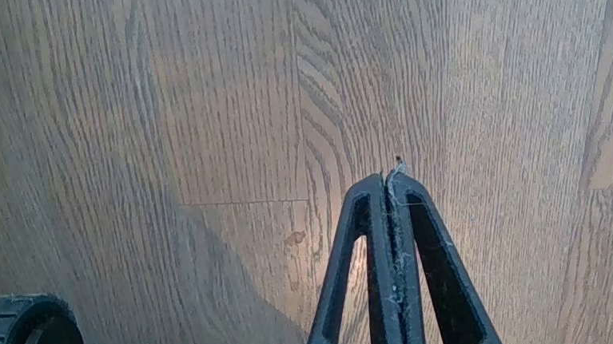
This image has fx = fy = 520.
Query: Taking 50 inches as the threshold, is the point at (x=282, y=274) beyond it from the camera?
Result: no
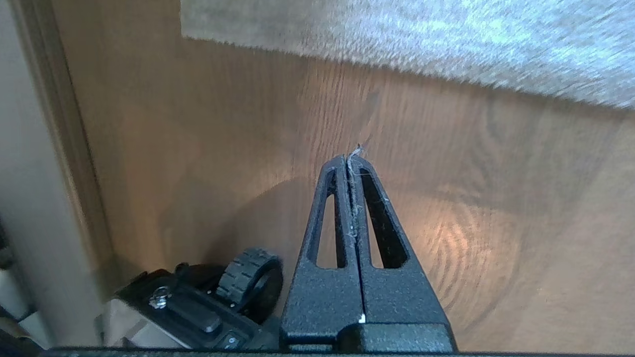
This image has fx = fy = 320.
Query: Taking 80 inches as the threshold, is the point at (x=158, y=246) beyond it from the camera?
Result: no
